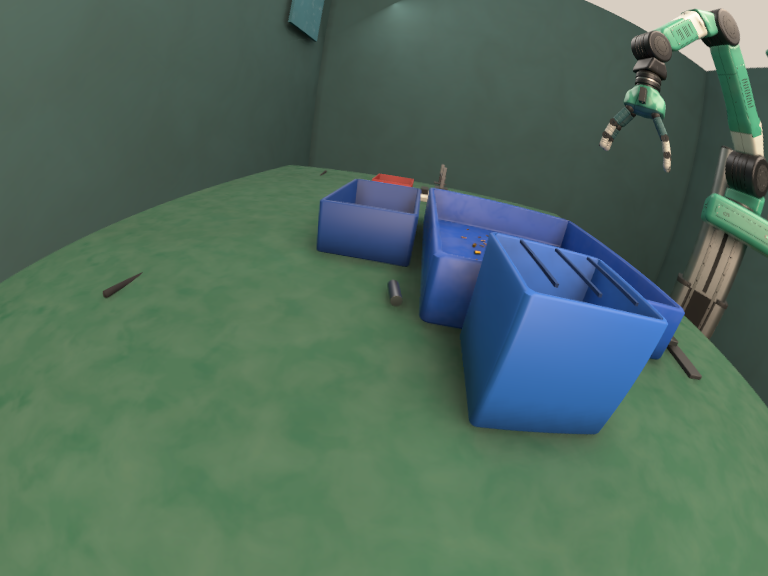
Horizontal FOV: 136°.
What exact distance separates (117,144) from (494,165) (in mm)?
2484

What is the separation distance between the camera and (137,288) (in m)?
0.348

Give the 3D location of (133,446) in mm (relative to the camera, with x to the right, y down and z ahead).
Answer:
(-185, 117, 168)

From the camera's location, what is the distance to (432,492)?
19.0 cm

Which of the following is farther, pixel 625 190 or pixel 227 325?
pixel 625 190

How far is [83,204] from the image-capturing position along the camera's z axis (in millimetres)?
640

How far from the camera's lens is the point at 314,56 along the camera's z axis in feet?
6.597

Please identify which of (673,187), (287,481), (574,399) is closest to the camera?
(287,481)

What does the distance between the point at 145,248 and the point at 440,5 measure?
8.907 feet

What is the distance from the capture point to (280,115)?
1816 mm

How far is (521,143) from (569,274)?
96.49 inches

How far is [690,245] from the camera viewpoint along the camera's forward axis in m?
2.064

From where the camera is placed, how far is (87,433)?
6.25 inches

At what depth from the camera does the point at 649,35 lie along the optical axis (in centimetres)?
33.7

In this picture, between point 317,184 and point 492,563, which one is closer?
point 492,563

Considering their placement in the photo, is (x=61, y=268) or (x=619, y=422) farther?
(x=61, y=268)

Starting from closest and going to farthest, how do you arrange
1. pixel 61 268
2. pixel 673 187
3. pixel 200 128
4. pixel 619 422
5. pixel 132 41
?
pixel 619 422, pixel 61 268, pixel 132 41, pixel 200 128, pixel 673 187

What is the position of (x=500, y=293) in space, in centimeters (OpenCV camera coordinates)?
(9.1, 0.4, 24.2)

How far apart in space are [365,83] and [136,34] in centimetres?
194.8

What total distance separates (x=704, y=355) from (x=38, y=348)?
3.344 feet

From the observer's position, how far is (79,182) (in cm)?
60.3

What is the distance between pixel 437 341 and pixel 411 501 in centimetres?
19.6

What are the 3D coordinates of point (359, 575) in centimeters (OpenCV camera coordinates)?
(-1.4, 16.3, 13.2)
